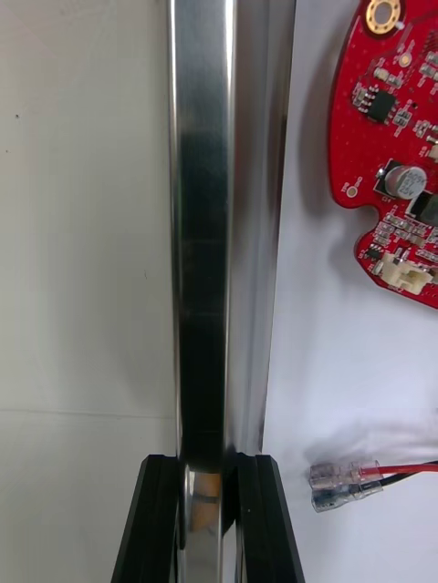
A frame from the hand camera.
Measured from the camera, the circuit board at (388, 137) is 7.1 cm away.
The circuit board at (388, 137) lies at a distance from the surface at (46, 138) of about 8.1 cm.
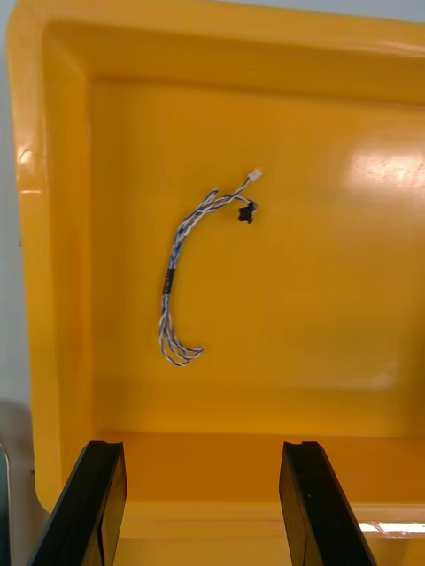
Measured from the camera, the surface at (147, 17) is 16.3 cm away.
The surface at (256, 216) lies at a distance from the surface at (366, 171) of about 8.4 cm.
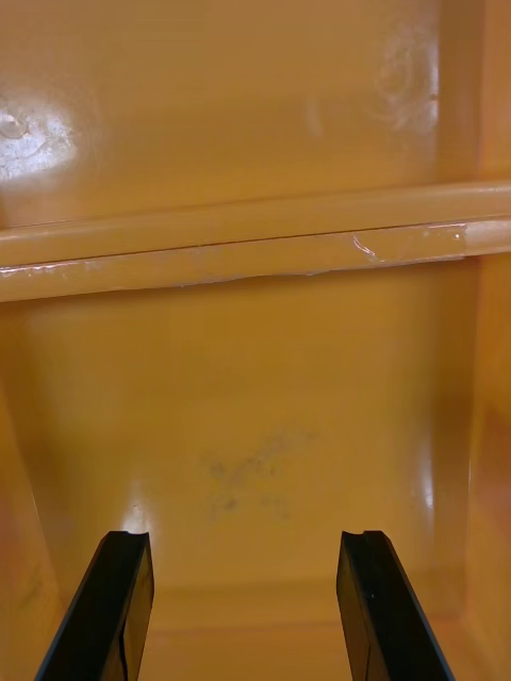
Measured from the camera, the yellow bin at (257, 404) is 26.9 cm away.
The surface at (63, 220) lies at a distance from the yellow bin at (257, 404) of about 16.0 cm.
